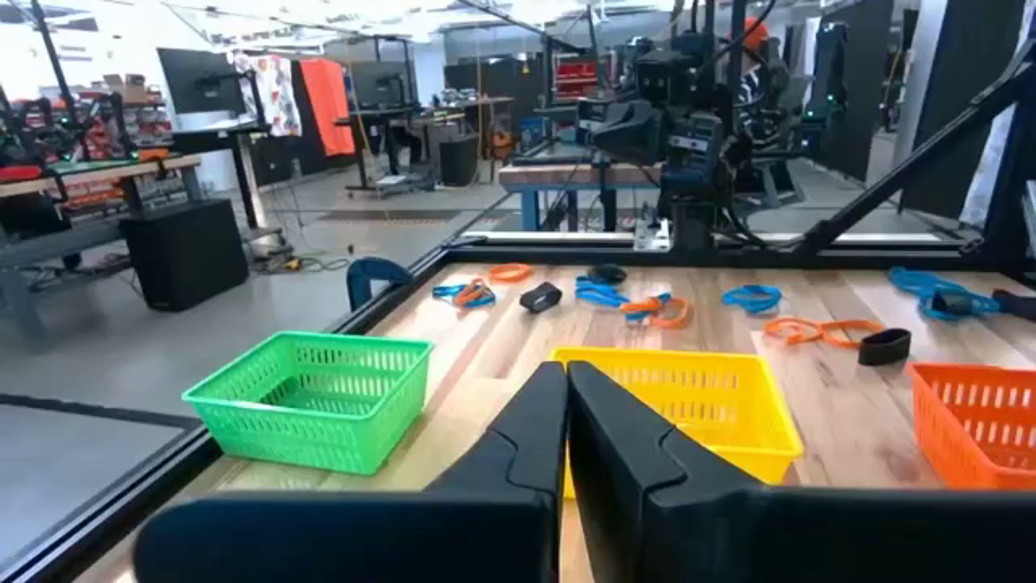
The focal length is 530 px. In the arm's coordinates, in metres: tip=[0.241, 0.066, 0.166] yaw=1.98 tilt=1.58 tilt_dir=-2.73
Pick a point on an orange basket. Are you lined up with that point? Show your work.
Orange basket: pixel (973, 399)
Spot straight below the gripper: below the picture
Error right in the picture ≈ 0.259 m
Error up in the picture ≈ 0.188 m
Picture right, in the arm's axes = (cos(yaw), sin(yaw)) = (cos(1.98), sin(1.98)) = (-0.398, 0.917)
Picture up, in the arm's axes = (-sin(yaw), cos(yaw)) = (-0.917, -0.398)
Move = error right × picture right + error up × picture up = 0.259 × (-0.398, 0.917) + 0.188 × (-0.917, -0.398) = (-0.275, 0.163) m
New position = tip + move = (0.241, 0.066) + (-0.275, 0.163) = (-0.034, 0.229) m
Length of the move = √((-0.275)² + 0.163²) = 0.320 m
Lined up (within 0.02 m)? 0.320 ≥ 0.02, so no
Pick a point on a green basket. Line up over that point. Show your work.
Green basket: pixel (271, 420)
Spot straight below the gripper: below the picture
Error right in the picture ≈ -0.197 m
Error up in the picture ≈ 0.213 m
Picture right, in the arm's axes = (cos(yaw), sin(yaw)) = (cos(1.98), sin(1.98)) = (-0.398, 0.917)
Picture up, in the arm's axes = (-sin(yaw), cos(yaw)) = (-0.917, -0.398)
Move = error right × picture right + error up × picture up = -0.197 × (-0.398, 0.917) + 0.213 × (-0.917, -0.398) = (-0.117, -0.265) m
New position = tip + move = (0.241, 0.066) + (-0.117, -0.265) = (0.124, -0.199) m
Length of the move = √((-0.117)² + (-0.265)²) = 0.290 m
Lined up to begin with (within 0.02 m)? 0.290 ≥ 0.02, so no
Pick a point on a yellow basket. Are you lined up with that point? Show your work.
Yellow basket: pixel (709, 389)
Spot straight below the gripper: below the picture
Error right in the picture ≈ 0.112 m
Error up in the picture ≈ 0.238 m
Picture right, in the arm's axes = (cos(yaw), sin(yaw)) = (cos(1.98), sin(1.98)) = (-0.398, 0.917)
Picture up, in the arm's axes = (-sin(yaw), cos(yaw)) = (-0.917, -0.398)
Move = error right × picture right + error up × picture up = 0.112 × (-0.398, 0.917) + 0.238 × (-0.917, -0.398) = (-0.263, 0.008) m
New position = tip + move = (0.241, 0.066) + (-0.263, 0.008) = (-0.022, 0.074) m
Length of the move = √((-0.263)² + 0.008²) = 0.263 m
Lined up (within 0.02 m)? 0.263 ≥ 0.02, so no
